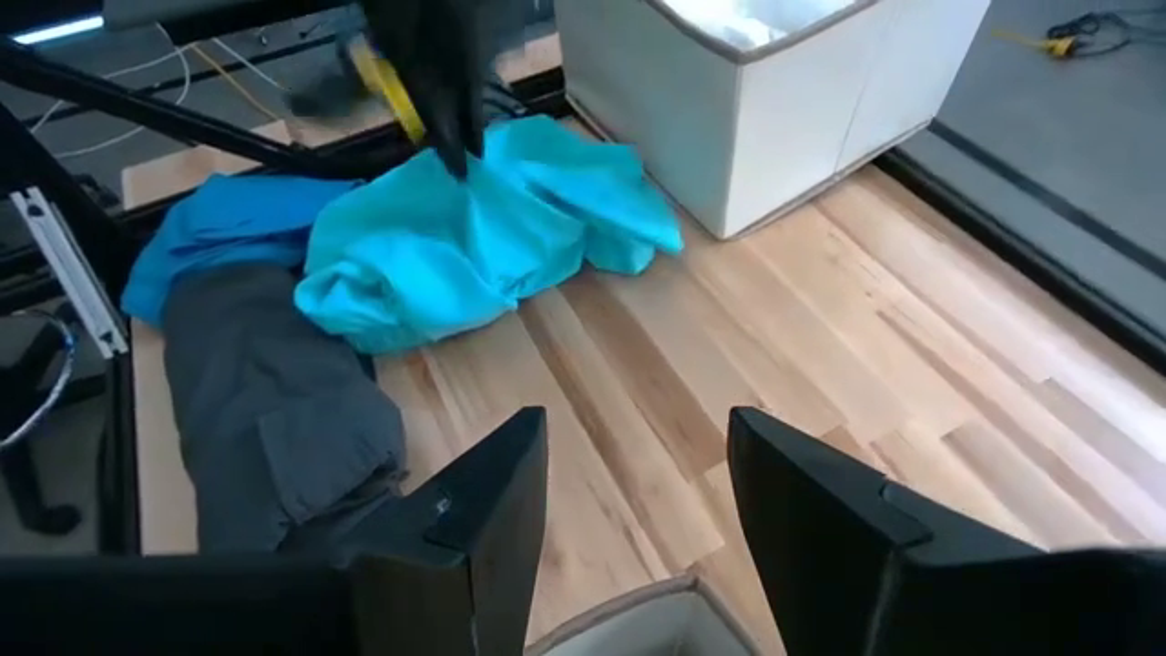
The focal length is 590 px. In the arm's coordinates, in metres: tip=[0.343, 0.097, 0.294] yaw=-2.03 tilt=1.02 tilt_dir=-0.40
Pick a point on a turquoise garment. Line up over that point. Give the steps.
Turquoise garment: pixel (434, 246)
Spot straight below the gripper: (653, 588)
Offset right in the picture ≈ -0.164 m
Offset up in the picture ≈ 0.302 m
Picture right, in the arm's axes = (cos(yaw), sin(yaw)) = (cos(-2.03), sin(-2.03)) = (-0.443, -0.896)
Picture up, in the arm's axes = (-sin(yaw), cos(yaw)) = (0.896, -0.443)
Move = offset right × picture right + offset up × picture up = -0.164 × (-0.443, -0.896) + 0.302 × (0.896, -0.443) = (0.343, 0.013) m
Goal = tip + move = (0.343, 0.097) + (0.343, 0.013) = (0.686, 0.110) m
Distance to move = √(0.343² + 0.013²) = 0.343 m
Lined up before moving (within 0.02 m)? 0.343 ≥ 0.02, so no
